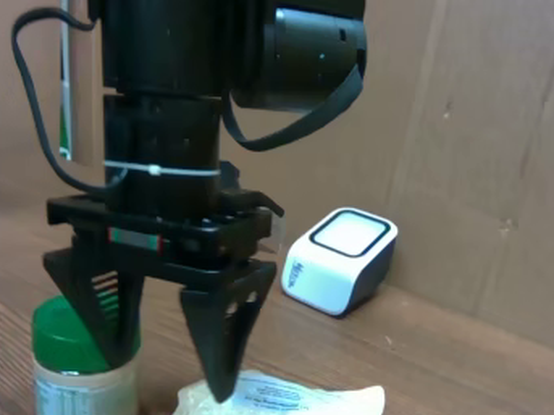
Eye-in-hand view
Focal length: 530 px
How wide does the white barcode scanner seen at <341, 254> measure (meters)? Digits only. 0.110
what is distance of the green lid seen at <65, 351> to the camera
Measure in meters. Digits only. 0.311
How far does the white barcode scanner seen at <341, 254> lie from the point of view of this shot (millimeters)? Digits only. 575
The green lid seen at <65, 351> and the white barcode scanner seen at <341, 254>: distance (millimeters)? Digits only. 329
